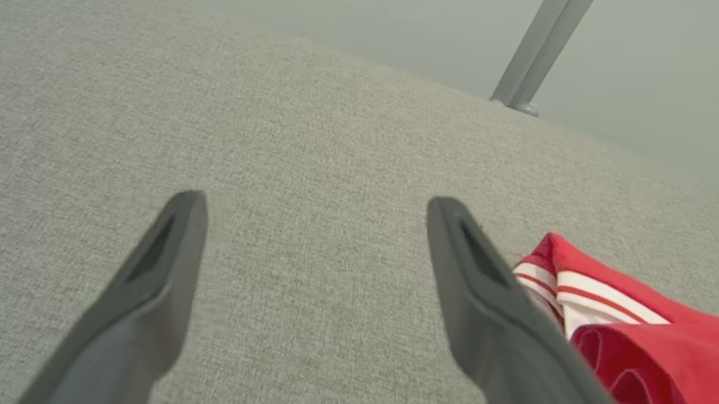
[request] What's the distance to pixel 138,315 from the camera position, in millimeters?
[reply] about 73 millimeters
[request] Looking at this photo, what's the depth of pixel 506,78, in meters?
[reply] about 0.799 meters
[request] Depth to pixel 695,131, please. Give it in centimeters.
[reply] about 85.7 centimeters
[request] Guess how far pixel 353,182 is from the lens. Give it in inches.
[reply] about 12.3 inches
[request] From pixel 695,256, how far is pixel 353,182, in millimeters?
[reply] about 235 millimeters
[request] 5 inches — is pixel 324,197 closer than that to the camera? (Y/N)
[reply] N
